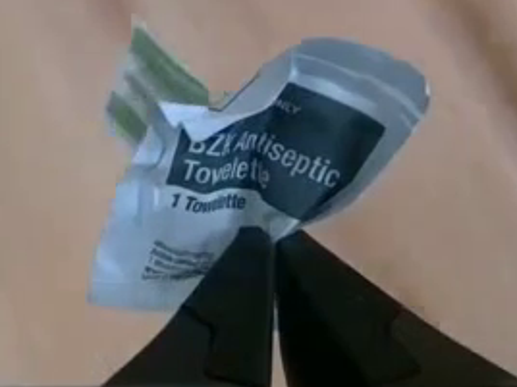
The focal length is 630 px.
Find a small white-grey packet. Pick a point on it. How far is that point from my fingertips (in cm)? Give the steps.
Where the fingertips would meet: pixel (280, 251), depth ≈ 10.9 cm
Small white-grey packet: pixel (261, 162), depth ≈ 10.4 cm
Ahead = object depth − fingertip depth = 10.4 − 10.9 = -0.5 cm
Right of the fingertips ≈ -0.4 cm
Down from the fingertips ≈ -1.6 cm
Straight-line distance = √(ahead² + right² + down²) = √((-0.5)² + (-0.4)² + (-1.6)²) = 1.7 cm
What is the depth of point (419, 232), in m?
0.198
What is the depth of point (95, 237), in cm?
21.3
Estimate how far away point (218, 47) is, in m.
0.215
